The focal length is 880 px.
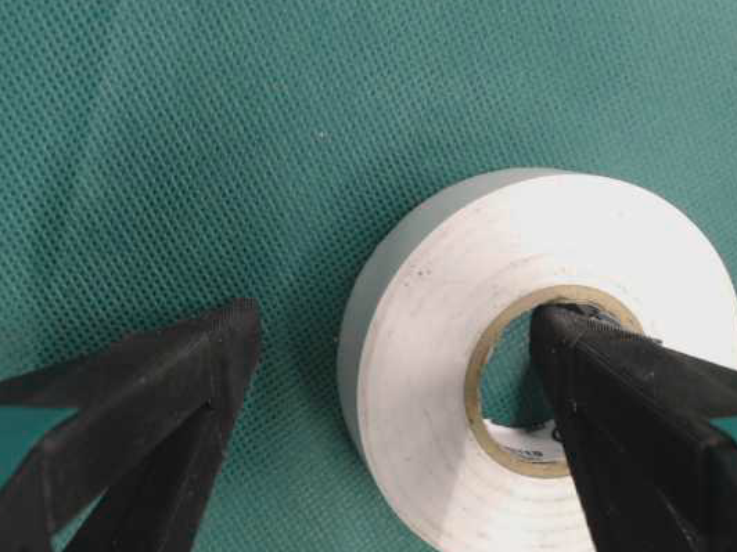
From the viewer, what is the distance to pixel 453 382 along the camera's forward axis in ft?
0.497

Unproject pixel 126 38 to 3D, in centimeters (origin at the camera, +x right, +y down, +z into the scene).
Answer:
(-3.9, -3.9, 14.3)

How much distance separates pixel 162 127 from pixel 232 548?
8.1cm

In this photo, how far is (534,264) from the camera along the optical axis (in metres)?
0.150

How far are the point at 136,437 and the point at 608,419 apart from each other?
0.062 metres

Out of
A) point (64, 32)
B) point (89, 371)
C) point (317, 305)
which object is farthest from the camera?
point (317, 305)

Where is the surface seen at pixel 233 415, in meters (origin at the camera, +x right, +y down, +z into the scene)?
(-0.024, 0.025, 0.156)

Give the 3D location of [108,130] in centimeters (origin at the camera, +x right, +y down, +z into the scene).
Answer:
(-4.3, -2.4, 14.6)

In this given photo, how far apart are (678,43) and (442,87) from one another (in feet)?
0.154

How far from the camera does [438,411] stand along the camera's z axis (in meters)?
0.152

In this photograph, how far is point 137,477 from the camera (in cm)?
13.7

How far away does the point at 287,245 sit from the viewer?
15.8 cm

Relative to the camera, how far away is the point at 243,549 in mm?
171

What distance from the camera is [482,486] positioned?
0.520ft

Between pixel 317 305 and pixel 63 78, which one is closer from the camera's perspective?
pixel 63 78

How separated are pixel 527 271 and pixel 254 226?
0.048m

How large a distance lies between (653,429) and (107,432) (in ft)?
0.210

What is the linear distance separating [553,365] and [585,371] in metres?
0.019

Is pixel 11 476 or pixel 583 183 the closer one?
pixel 11 476

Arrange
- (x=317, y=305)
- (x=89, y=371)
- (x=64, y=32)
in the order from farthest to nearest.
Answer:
1. (x=317, y=305)
2. (x=64, y=32)
3. (x=89, y=371)

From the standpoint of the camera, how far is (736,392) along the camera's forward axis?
0.347 feet

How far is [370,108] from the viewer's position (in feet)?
0.509
